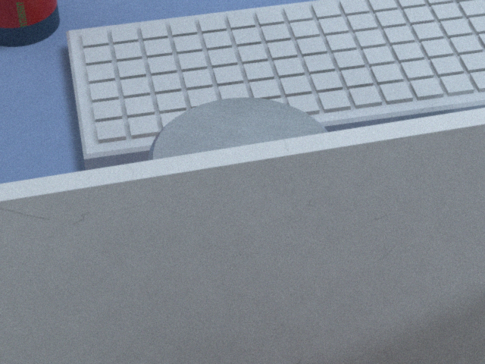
Measured from the camera, the keyboard at (280, 62) is 715 millimeters away.
Out of the point at (425, 80) and the point at (199, 196), closest to the camera is the point at (199, 196).
Straight-line distance, the keyboard at (280, 62) to the point at (112, 34): 111 millimeters.
The distance between the lens and the point at (270, 58) is 723 millimeters.
From where the picture was taken, the point at (408, 218) is about 364 millimeters away.
Depth-wise, of the point at (357, 224) and the point at (112, 34), the nearer is the point at (357, 224).
The direct distance between the point at (425, 80) and the point at (270, 58) works out to 98 millimeters.
The photo places the point at (408, 55) at a depth of 718 millimeters.
